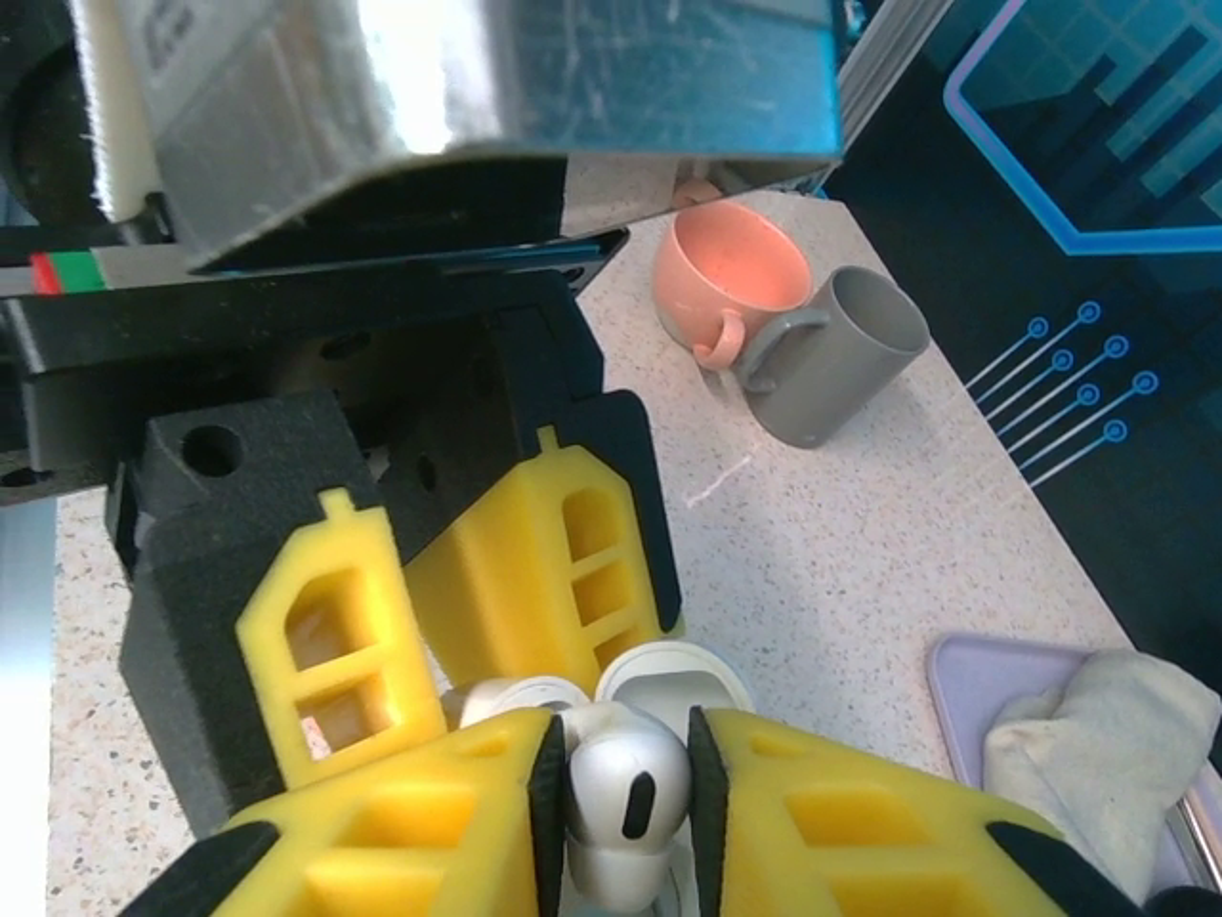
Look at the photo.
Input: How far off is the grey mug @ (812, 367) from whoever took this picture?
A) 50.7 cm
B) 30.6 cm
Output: A) 50.7 cm
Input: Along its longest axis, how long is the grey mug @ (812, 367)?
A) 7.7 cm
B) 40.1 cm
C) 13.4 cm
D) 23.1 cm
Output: C) 13.4 cm
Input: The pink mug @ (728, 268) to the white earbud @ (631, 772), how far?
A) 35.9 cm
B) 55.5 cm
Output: B) 55.5 cm
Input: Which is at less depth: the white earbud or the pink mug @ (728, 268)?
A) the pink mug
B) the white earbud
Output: B) the white earbud
